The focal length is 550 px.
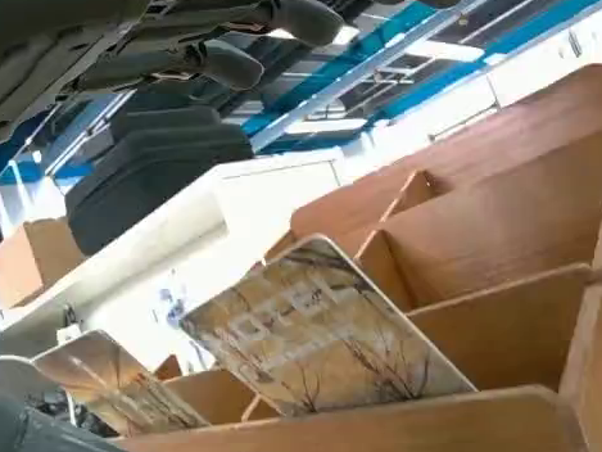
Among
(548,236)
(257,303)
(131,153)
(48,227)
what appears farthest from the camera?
(48,227)

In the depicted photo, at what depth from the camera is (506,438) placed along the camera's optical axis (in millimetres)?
97

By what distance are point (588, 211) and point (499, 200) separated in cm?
3.0

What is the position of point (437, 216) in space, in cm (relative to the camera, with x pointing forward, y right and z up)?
(21.2, 5.3, 0.4)

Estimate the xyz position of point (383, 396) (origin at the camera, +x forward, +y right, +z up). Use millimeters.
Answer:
(121, 18, -38)

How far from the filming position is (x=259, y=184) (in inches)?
24.90

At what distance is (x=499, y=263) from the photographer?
7.88 inches

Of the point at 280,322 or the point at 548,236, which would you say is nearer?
the point at 280,322

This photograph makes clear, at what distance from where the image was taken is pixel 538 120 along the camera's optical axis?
8.83 inches

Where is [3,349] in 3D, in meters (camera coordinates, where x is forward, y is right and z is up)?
(1.296, -0.677, -0.282)

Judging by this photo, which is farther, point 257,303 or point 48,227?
point 48,227

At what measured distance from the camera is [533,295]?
4.84 inches

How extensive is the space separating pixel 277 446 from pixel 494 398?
0.07 m

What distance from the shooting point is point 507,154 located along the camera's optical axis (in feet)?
0.77

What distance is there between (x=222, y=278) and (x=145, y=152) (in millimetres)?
235

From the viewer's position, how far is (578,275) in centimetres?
11.6

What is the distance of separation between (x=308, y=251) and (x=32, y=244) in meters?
0.98

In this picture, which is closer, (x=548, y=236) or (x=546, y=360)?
(x=546, y=360)

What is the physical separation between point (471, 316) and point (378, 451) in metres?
0.04

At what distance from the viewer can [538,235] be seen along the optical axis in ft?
0.62

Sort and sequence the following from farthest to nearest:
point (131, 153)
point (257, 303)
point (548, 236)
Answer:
point (131, 153), point (548, 236), point (257, 303)

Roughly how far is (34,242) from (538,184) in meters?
0.95

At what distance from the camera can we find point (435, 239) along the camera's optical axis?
21.5 cm
